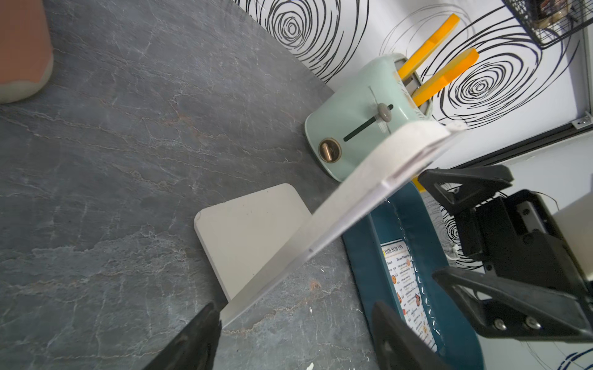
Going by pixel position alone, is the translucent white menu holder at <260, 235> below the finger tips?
No.
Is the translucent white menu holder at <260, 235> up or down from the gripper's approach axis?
Down.
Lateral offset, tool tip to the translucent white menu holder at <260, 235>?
Left 4.1 centimetres.
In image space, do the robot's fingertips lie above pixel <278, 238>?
No.
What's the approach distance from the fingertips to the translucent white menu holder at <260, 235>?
Approx. 13.4 centimetres.
